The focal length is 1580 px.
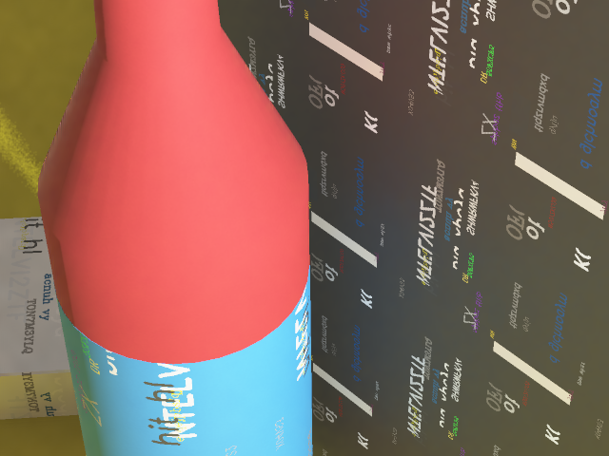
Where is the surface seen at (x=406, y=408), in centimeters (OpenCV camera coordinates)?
(3.4, 6.0, 52.3)

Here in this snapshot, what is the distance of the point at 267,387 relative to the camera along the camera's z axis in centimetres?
46.6

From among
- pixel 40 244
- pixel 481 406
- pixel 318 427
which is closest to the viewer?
pixel 481 406

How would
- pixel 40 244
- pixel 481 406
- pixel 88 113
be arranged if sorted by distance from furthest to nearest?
pixel 40 244 > pixel 481 406 > pixel 88 113

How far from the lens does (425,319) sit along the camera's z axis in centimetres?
48.4

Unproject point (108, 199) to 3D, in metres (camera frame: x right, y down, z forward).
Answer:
(-0.051, -0.008, 0.412)

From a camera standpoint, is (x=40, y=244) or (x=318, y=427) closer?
(x=318, y=427)

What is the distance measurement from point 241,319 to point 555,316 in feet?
0.284

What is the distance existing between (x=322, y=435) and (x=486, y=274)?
15.5cm

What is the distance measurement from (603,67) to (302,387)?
0.165 metres

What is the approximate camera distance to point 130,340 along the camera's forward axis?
438mm

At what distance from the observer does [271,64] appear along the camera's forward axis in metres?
0.472

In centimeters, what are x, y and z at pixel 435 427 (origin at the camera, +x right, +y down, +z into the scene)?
(4.3, 6.5, 51.5)

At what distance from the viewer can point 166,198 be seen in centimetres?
40.8

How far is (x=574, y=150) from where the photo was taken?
391 millimetres

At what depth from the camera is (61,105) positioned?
745 mm

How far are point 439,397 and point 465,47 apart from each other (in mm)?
144

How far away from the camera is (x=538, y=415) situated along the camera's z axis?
1.531ft

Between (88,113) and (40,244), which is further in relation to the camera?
(40,244)

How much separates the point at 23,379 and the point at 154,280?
0.198 metres

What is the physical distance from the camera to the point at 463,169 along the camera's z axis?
429 mm

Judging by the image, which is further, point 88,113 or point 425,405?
point 425,405

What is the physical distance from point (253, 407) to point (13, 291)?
190 millimetres
